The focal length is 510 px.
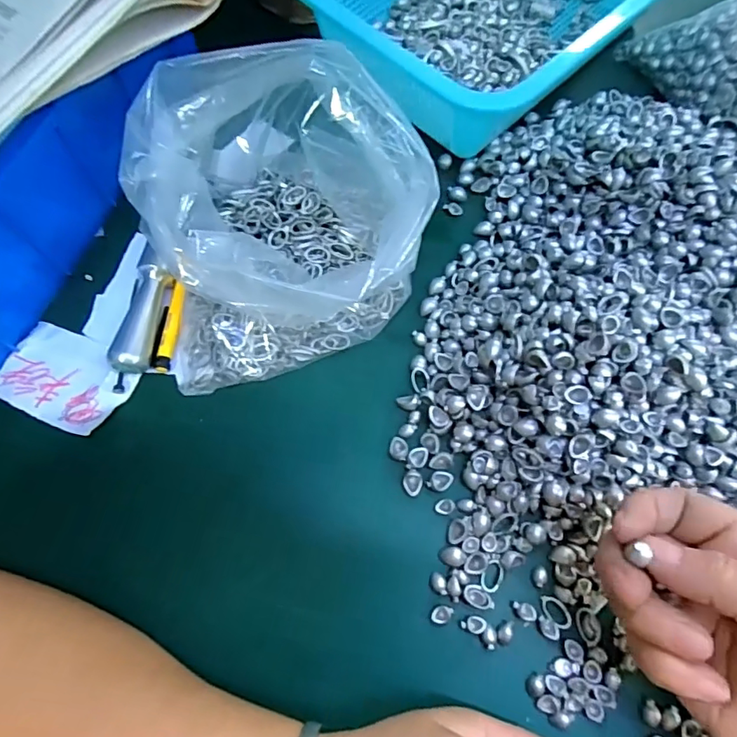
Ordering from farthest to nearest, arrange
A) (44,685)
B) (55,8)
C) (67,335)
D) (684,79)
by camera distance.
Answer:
(684,79) > (67,335) > (55,8) > (44,685)

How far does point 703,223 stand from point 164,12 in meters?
0.317

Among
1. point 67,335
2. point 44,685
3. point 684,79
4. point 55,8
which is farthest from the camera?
point 684,79

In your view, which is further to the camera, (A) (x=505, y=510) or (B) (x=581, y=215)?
(B) (x=581, y=215)

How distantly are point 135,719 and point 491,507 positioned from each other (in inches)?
7.00

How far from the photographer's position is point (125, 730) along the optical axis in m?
0.186

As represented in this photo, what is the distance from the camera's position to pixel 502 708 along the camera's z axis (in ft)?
0.767

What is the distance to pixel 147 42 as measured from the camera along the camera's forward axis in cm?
26.7

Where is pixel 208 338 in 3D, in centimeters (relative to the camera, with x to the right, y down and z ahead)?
(-9.0, -1.7, 28.6)

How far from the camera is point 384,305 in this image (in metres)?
0.298

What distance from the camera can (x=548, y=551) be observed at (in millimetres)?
258

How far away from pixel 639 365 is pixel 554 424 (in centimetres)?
5.2

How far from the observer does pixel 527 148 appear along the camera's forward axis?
0.334 meters

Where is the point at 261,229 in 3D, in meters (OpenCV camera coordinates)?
(-0.062, -0.080, 0.294)

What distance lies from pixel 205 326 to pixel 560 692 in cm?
25.5

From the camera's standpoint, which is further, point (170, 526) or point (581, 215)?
point (581, 215)

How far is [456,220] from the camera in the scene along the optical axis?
1.099 ft

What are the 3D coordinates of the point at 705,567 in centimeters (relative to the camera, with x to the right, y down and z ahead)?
(12.5, 7.3, 18.8)

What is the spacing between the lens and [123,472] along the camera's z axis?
0.894ft

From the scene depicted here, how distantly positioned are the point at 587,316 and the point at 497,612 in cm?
15.5

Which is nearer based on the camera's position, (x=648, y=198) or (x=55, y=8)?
(x=55, y=8)

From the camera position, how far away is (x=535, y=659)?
0.790 ft

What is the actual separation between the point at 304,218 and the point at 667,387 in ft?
0.720
